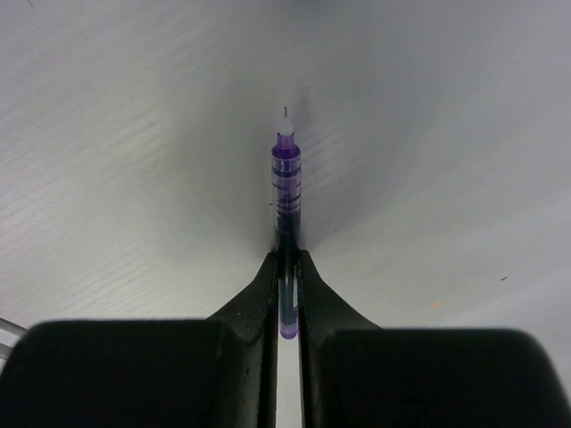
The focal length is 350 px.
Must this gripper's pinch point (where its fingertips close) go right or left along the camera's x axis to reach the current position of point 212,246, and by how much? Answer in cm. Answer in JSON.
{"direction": "left", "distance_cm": 3.0}

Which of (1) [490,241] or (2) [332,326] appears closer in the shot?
(2) [332,326]

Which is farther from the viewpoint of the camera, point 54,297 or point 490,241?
point 490,241

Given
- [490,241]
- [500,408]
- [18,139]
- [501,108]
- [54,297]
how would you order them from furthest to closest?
[490,241]
[54,297]
[501,108]
[18,139]
[500,408]

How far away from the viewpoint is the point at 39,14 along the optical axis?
0.08m

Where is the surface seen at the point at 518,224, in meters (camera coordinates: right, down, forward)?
(0.111, 0.004, 0.169)

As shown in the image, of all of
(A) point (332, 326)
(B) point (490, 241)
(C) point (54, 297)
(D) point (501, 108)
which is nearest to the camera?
(A) point (332, 326)

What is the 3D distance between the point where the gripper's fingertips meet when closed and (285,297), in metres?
0.02

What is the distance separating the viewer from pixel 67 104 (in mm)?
97

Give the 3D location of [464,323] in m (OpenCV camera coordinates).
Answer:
(0.113, 0.070, 0.225)

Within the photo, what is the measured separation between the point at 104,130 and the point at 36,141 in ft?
0.07

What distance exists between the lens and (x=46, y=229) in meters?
0.12

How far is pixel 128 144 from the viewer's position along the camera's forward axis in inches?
4.26

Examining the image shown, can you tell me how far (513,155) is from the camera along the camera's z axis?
0.14m

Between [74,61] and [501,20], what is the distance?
0.12 m

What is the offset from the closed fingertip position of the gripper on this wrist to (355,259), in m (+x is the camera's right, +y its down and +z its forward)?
(0.032, 0.002, 0.014)

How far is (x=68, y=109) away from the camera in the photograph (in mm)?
98

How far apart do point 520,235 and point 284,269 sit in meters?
0.12

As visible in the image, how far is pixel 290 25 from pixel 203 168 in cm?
5.2

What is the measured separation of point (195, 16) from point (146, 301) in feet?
0.39

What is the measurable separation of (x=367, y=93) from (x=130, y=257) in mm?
107

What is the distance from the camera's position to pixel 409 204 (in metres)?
0.15

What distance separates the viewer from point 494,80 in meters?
0.12

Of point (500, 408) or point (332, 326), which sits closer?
point (500, 408)

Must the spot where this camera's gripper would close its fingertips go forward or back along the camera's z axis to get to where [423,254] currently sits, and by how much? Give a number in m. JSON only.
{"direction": "forward", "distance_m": 0.021}

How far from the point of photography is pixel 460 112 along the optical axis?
0.400ft

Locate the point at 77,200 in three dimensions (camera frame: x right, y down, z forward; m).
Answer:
(-0.072, -0.005, 0.117)
